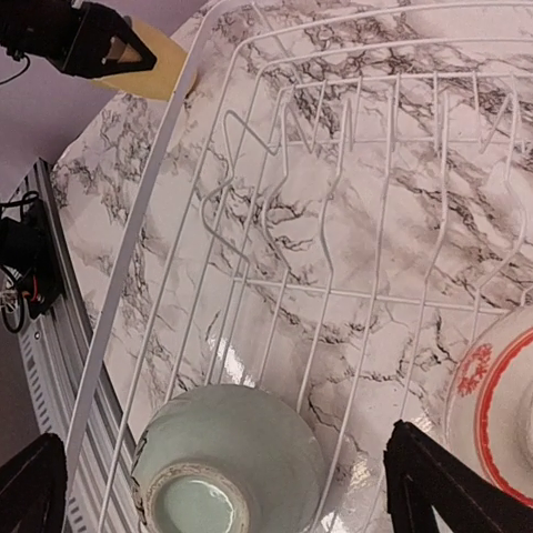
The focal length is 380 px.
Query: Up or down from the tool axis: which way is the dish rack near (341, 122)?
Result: up
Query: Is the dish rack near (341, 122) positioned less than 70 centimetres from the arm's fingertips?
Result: yes
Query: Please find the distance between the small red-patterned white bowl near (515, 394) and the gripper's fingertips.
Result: 11.8 centimetres
